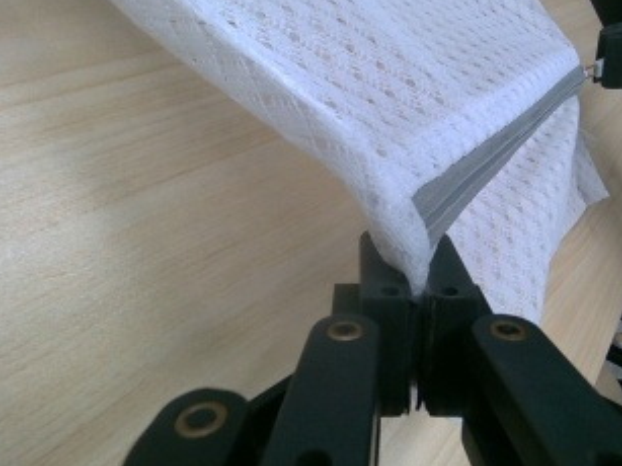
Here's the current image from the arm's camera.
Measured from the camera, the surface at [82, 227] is 12 cm away.
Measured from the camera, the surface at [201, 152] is 14 cm away.
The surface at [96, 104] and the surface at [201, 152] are 3 cm apart.
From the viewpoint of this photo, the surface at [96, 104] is 13 cm away.
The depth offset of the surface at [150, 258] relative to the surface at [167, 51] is -2 cm.
